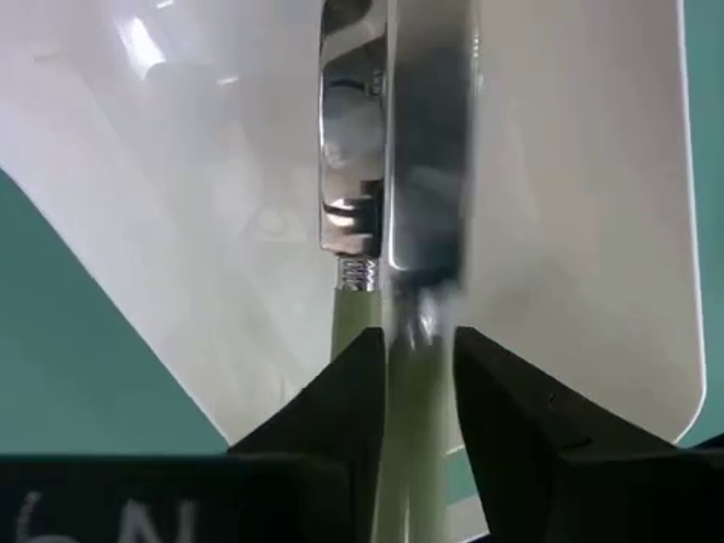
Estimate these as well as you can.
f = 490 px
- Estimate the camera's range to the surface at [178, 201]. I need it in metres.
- 0.185 metres
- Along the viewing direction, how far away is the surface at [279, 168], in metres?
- 0.184 metres
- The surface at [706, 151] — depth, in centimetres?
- 20.8 centimetres
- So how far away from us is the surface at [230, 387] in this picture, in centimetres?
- 22.3 centimetres
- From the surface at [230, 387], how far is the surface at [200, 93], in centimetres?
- 12.4 centimetres
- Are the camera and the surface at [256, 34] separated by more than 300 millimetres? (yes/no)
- No
